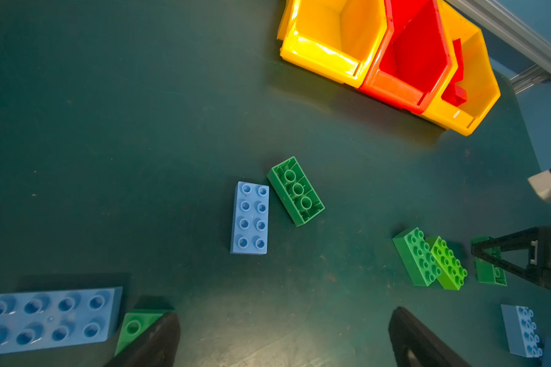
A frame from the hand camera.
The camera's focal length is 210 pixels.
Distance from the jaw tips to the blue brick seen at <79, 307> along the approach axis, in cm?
Approximately 3.5 cm.
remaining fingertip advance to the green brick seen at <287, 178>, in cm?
Approximately 15.2 cm.
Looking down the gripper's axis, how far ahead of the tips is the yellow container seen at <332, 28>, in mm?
Approximately 350 mm.
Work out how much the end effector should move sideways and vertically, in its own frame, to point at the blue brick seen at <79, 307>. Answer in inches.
5.3 in left / 1.4 in down.
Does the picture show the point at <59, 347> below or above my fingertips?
Below.
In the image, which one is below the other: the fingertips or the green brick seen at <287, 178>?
The fingertips.
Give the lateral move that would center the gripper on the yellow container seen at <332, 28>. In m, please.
0.089 m right.
